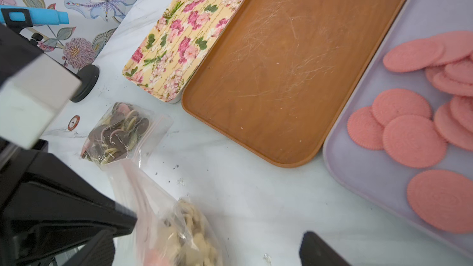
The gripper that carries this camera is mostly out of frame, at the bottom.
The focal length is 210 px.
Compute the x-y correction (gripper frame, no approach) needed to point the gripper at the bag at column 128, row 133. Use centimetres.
Left 13.7 centimetres / down 8.4 centimetres
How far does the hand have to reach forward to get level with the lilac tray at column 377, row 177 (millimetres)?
89 millimetres
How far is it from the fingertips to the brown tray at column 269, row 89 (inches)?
9.0 inches
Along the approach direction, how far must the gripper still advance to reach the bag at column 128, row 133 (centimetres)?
25.6 centimetres
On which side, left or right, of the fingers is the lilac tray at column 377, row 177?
Right
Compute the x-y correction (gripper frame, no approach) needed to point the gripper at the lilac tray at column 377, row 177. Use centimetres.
Right 15.1 centimetres / down 3.6 centimetres
